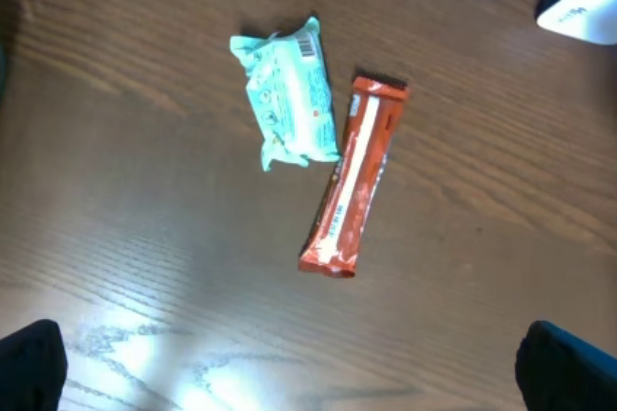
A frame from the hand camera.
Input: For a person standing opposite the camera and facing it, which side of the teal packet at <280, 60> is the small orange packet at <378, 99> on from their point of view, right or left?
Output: left
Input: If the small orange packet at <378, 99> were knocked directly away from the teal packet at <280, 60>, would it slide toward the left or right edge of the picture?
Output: right
